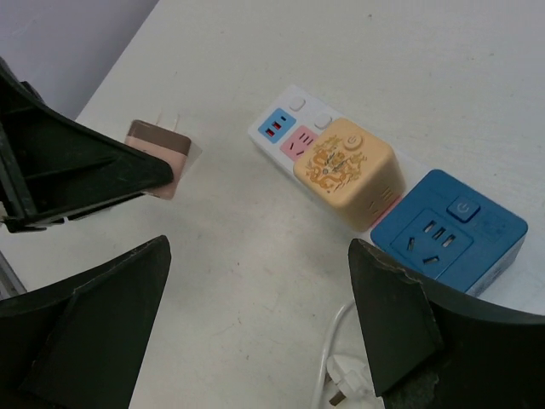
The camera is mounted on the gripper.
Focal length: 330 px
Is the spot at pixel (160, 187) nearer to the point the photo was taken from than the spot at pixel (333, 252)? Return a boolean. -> true
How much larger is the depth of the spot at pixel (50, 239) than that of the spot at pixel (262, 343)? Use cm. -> 22.8
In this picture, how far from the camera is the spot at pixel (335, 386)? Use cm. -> 25.6
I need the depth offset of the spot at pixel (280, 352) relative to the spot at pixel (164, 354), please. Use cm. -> -5.3
